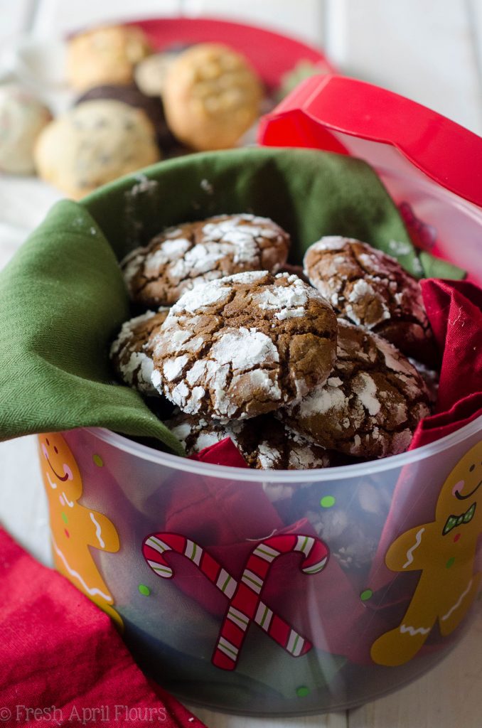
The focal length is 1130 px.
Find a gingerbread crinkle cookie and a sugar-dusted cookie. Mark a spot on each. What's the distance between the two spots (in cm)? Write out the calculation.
Gingerbread crinkle cookie: at (138, 350), depth ≈ 39.1 cm
Sugar-dusted cookie: at (244, 345), depth ≈ 35.8 cm
Gap in the image plane ≈ 3.7 cm
Depth gap = 39.1 − 35.8 = 3.3 cm
Total distance = √(gap in the image plane² + depth gap²) = √(3.7² + 3.3²) = 5.0 cm
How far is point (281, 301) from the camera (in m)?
0.369
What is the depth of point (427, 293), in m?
0.409
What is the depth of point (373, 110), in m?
0.399
